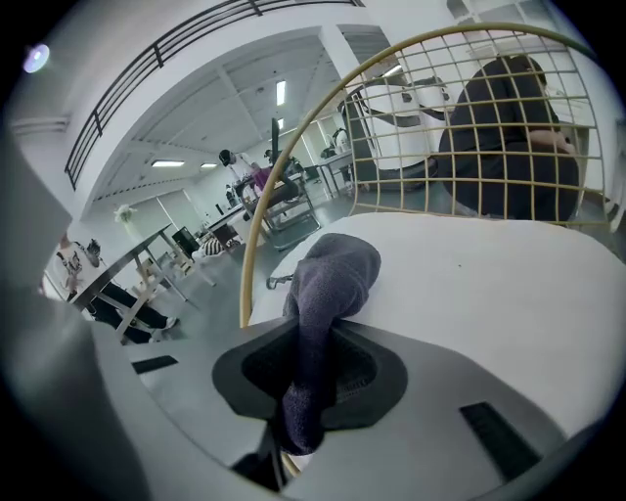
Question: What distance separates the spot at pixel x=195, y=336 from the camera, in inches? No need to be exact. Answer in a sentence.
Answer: From where the picture was taken, the spot at pixel x=195, y=336 is about 32 in away.

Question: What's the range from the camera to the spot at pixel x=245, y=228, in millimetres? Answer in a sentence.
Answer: The range from the camera to the spot at pixel x=245, y=228 is 1538 mm.

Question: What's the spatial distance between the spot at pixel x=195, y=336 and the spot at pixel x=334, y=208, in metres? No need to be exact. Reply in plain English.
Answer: Straight-line distance, the spot at pixel x=195, y=336 to the spot at pixel x=334, y=208: 1.74 m.

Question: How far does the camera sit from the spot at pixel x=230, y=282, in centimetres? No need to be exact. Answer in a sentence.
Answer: The camera sees the spot at pixel x=230, y=282 at a depth of 127 cm.

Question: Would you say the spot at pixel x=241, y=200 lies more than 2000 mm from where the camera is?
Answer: no

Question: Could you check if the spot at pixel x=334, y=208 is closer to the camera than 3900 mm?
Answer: yes

